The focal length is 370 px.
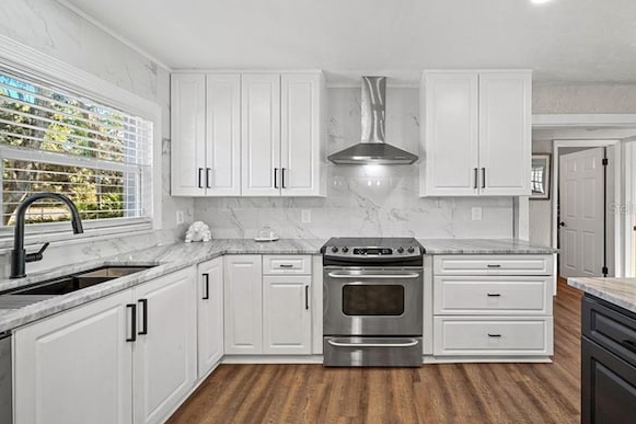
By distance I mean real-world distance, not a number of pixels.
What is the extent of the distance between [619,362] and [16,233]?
2547mm

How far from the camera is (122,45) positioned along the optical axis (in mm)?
2632

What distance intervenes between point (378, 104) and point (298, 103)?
0.76 m

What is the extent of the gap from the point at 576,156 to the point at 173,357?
637 cm

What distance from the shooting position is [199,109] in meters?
3.28

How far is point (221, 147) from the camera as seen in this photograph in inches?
129

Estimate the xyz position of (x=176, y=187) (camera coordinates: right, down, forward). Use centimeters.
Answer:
(-124, -21, 330)

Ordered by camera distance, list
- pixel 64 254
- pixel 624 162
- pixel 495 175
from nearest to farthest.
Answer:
pixel 64 254 → pixel 495 175 → pixel 624 162

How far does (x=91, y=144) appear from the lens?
2.45 m

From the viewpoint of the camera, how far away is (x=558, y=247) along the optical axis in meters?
6.29

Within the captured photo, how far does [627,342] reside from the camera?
1.36 m

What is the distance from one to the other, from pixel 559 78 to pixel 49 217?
4116mm

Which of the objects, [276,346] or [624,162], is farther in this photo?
[624,162]

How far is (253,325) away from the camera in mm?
2958

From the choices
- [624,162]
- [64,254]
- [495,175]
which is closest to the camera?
[64,254]

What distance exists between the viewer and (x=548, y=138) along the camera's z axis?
5591 mm

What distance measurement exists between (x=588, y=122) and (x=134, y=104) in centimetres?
407

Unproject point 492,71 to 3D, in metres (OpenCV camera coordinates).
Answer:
(1.49, -1.20, 3.16)

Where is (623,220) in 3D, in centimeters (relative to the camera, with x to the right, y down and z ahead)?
(417, 12, 504)

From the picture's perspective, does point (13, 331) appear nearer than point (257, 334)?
Yes

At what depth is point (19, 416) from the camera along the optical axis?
3.98 feet

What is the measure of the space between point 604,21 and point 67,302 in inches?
128
